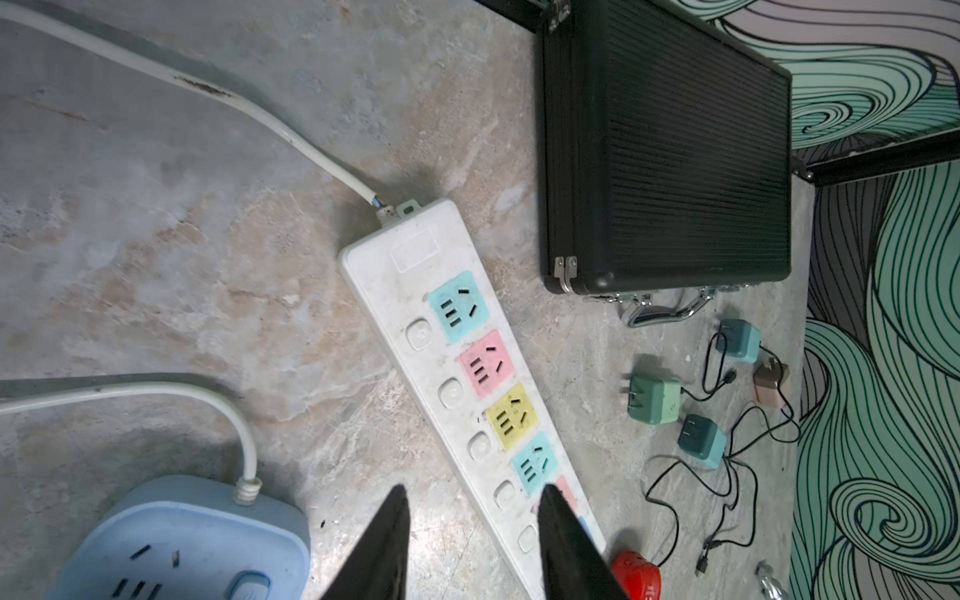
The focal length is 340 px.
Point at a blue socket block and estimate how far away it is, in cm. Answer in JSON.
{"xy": [458, 305], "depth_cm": 21.7}
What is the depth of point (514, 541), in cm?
24.4
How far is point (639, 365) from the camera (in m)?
0.347
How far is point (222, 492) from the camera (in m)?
0.173
